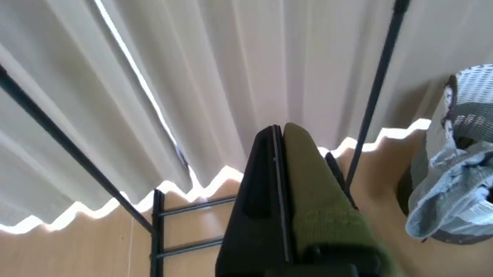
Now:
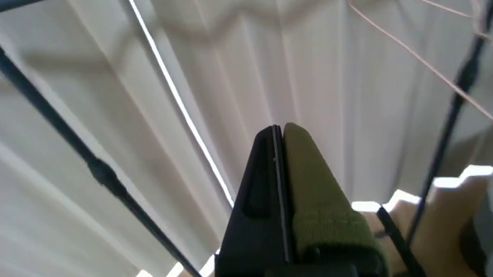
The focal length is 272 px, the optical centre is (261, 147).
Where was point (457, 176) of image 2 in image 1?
[405, 128]
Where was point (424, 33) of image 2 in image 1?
out of view
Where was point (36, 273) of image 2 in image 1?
out of view
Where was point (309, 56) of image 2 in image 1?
out of view
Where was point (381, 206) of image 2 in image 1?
[329, 152]
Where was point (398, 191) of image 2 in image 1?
[347, 138]
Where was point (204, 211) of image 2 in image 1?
[139, 139]
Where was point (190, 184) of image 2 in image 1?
[119, 102]
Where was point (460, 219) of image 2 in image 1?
[401, 168]
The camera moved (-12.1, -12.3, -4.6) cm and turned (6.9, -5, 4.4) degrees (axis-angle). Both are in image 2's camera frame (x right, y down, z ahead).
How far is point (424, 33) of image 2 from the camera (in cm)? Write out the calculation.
Same point in image 1: out of view, so can't triangulate
Depth ~ 66.4 cm
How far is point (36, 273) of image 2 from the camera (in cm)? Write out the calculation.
Same point in image 1: out of view, so can't triangulate
Depth ~ 97.2 cm
